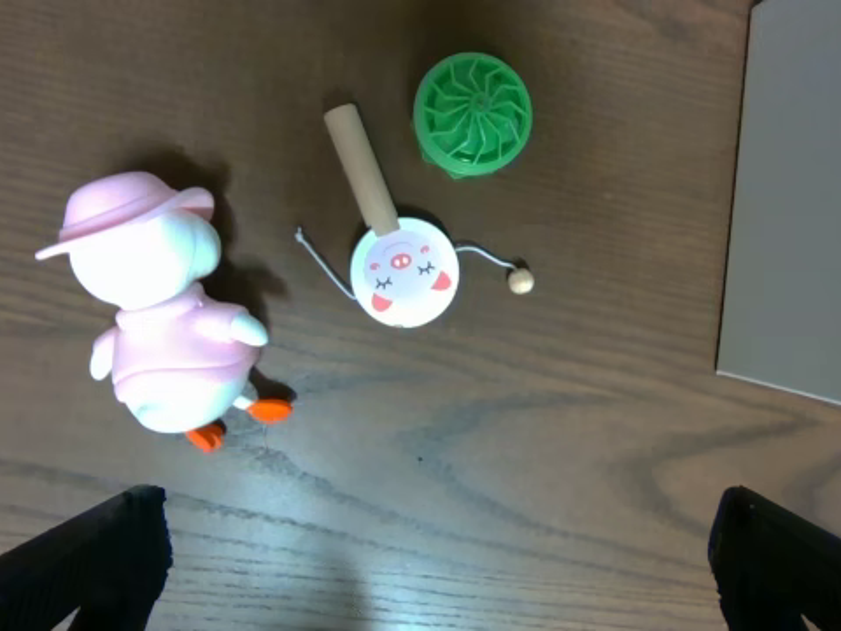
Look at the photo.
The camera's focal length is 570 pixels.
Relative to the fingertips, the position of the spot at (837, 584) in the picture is lower.
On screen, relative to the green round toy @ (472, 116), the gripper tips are lower.
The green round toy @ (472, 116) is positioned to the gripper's right.
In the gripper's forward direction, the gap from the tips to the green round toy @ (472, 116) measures 0.181 m.
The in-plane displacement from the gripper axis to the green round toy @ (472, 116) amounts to 0.018 m right and 0.043 m up.
